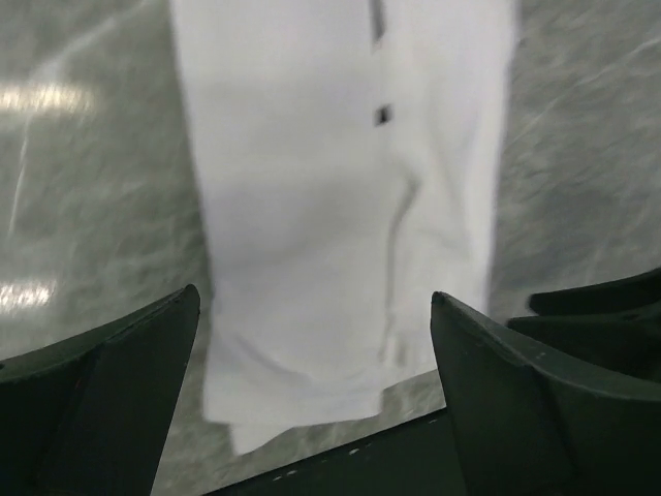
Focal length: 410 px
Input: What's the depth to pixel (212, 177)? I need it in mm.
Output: 232 mm.
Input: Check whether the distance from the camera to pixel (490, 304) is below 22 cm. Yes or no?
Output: No.
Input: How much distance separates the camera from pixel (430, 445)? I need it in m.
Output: 0.356 m.
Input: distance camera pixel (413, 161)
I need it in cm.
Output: 29.0 cm.
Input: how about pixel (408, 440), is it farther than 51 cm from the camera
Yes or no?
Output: No.
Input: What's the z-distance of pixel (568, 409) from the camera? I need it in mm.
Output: 63 mm.
